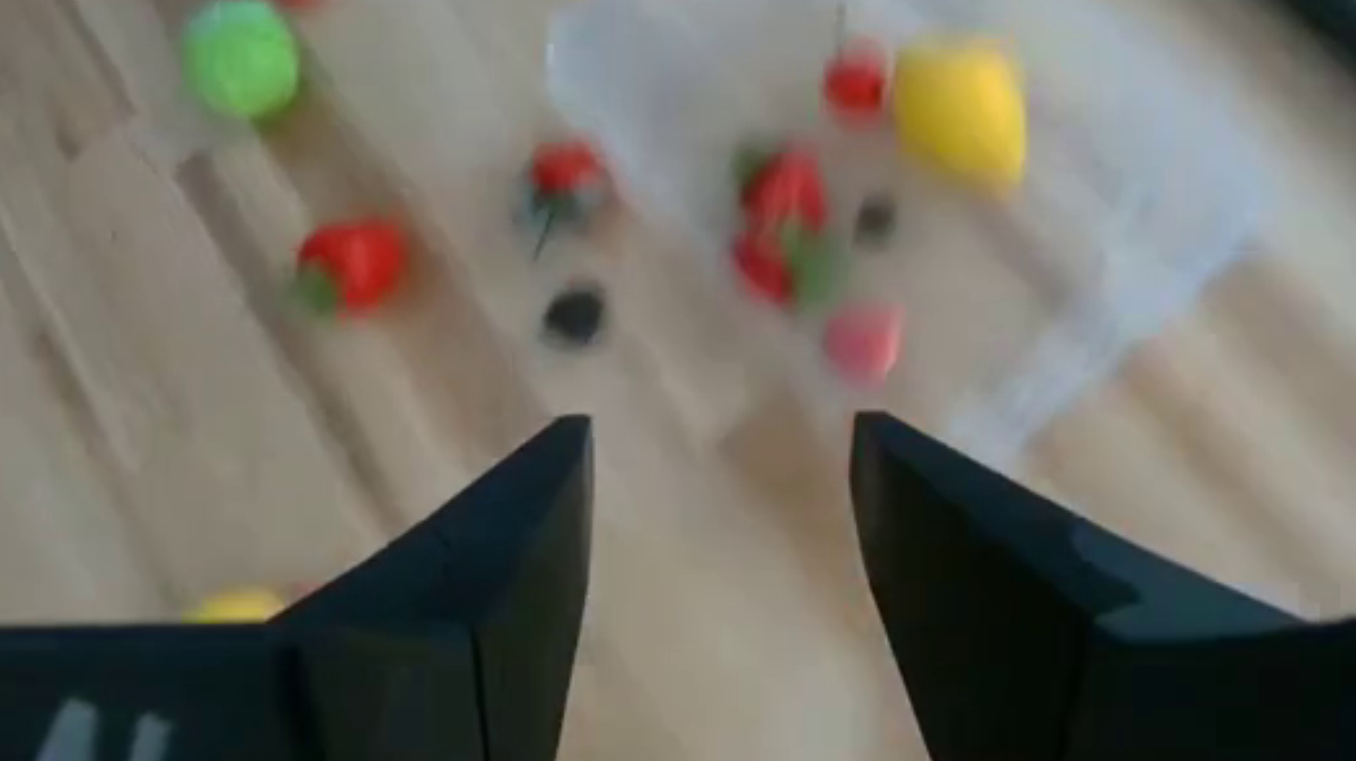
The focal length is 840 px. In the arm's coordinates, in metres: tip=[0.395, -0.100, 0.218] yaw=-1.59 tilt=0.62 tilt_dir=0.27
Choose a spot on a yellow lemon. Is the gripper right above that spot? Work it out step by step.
Yellow lemon: at (956, 86)
Where the gripper would land: (794, 485)
Gap right in the picture ≈ 0.064 m
Gap up in the picture ≈ 0.139 m
Picture right, in the arm's axes = (cos(yaw), sin(yaw)) = (cos(-1.59), sin(-1.59)) = (-0.019, -1.000)
Picture up, in the arm's axes = (-sin(yaw), cos(yaw)) = (1.000, -0.019)
Move = gap right × picture right + gap up × picture up = 0.064 × (-0.019, -1.000) + 0.139 × (1.000, -0.019) = (0.138, -0.067) m
Target = tip + move = (0.395, -0.100) + (0.138, -0.067) = (0.533, -0.167) m
Distance to move = √(0.138² + (-0.067)²) = 0.153 m
Lined up (within 0.02 m)? 0.153 ≥ 0.02, so no
